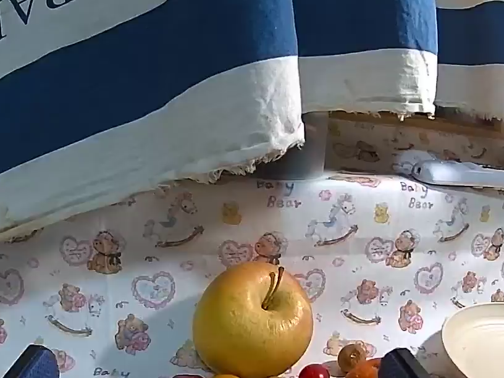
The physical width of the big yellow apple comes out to 3.3in.
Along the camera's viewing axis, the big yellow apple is 9.7in out.
